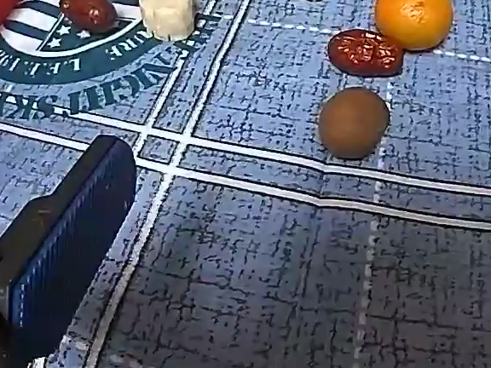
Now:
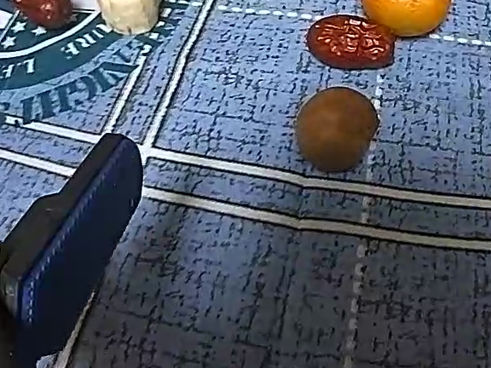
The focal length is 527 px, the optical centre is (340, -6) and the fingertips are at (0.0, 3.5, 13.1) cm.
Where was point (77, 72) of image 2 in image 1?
[120, 72]
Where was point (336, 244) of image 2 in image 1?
[352, 219]
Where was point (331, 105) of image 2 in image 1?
[349, 104]
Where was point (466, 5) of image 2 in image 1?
[465, 26]
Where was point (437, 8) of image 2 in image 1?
[441, 26]
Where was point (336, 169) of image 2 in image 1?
[352, 158]
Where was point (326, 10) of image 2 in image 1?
[343, 26]
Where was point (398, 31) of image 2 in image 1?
[407, 45]
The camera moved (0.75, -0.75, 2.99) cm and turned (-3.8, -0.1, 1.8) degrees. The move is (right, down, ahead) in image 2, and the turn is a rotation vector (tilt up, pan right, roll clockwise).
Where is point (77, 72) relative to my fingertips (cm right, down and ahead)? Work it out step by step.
Match in image 1: (120, 72)
Lens distortion: too large to triangulate
Depth ≈ 17.7 cm
Right of the camera ≈ -9.8 cm
Down from the camera ≈ 2.9 cm
From the fingertips = (right, down, depth) - fingertips = (-9.8, 2.9, 17.7) - (0.0, 3.5, 13.1) = (-9.8, -0.6, 4.6) cm
Between the fingers? no
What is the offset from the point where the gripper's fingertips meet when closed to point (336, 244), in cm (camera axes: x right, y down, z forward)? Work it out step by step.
Match in image 1: (352, 219)
Lens distortion: large, but it mostly cancels out here
Corrected for the turn = (352, 219) rotated by (3.8, 0.1, -1.8) degrees = (359, 178)
Parallax in y = 178 - 244 = -66 px
Pixels from centre = 178 - (-6) = 184 px
Depth = (focal length · move down - pixels from centre · move ahead) / parallax = (527 · (-0.75) - 184 · 2.99) / (-66) = (-395.25 - 550.16) / (-66) = -945.41 / (-66) = 14.3 cm
Right of the camera ≈ -0.1 cm
Down from the camera ≈ 7.3 cm
From the fingertips = (right, down, depth) - fingertips = (-0.1, 7.3, 14.3) - (0.0, 3.5, 13.1) = (-0.1, 3.8, 1.2) cm
Between the fingers? no
